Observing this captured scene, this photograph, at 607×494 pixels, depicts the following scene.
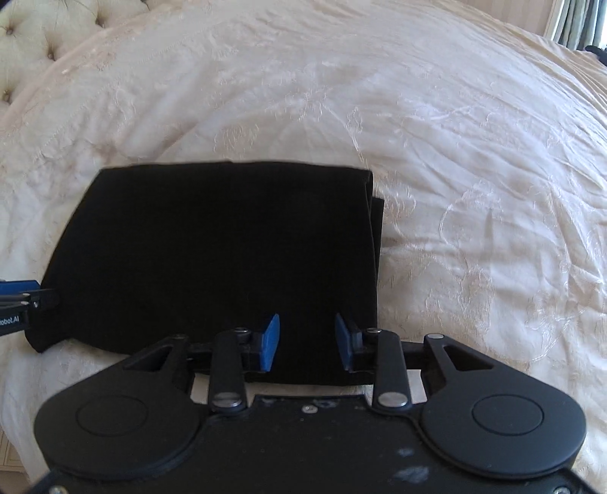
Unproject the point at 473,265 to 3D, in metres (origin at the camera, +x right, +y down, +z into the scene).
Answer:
(0.122, 0.011, 0.188)

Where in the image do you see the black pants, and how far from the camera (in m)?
(213, 251), 0.190 m

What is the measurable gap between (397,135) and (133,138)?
11.63 inches

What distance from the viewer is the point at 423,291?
18.1cm

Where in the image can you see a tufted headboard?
[33,33]

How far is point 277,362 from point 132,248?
0.15 meters

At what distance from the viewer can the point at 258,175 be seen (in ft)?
0.70

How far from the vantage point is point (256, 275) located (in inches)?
7.16

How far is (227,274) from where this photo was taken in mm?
183

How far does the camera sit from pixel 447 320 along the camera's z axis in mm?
171

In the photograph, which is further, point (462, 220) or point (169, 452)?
point (462, 220)

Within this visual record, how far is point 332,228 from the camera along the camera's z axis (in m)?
0.19

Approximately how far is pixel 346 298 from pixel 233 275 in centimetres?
7.6

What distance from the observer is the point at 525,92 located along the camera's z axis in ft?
1.06

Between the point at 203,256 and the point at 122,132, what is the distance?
23.3cm

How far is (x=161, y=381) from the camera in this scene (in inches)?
2.27

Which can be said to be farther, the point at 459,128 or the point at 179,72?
the point at 179,72

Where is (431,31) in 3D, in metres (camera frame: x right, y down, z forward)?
(0.256, -0.469, 0.427)

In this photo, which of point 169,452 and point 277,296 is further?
point 277,296
